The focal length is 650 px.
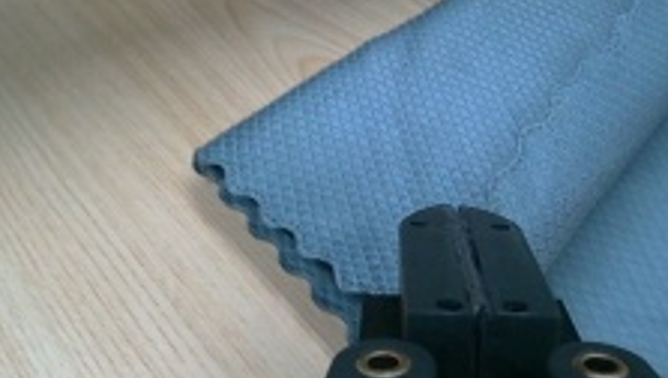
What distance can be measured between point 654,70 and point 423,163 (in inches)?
2.74

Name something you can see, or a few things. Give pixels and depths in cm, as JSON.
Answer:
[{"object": "cloth", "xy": [606, 73], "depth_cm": 16.8}]

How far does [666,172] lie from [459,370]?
0.12 m

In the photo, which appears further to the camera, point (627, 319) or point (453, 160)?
point (453, 160)

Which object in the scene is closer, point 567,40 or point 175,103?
point 567,40

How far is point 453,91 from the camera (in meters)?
0.17

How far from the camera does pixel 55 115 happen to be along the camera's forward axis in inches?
7.99

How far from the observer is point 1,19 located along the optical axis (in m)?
0.24

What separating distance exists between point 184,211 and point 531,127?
3.61 inches

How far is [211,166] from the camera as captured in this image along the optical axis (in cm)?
17.2

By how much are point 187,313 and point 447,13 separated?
11.1cm

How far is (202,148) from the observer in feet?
0.57

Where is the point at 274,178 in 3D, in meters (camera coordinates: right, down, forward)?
(-0.014, -0.002, 0.164)

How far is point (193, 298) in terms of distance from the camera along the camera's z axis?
155 mm

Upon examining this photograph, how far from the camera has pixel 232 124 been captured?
0.632 feet

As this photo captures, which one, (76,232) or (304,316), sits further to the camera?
(76,232)

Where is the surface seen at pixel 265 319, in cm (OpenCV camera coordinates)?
(-1.5, 3.0, 14.9)

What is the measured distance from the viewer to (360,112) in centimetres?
17.3
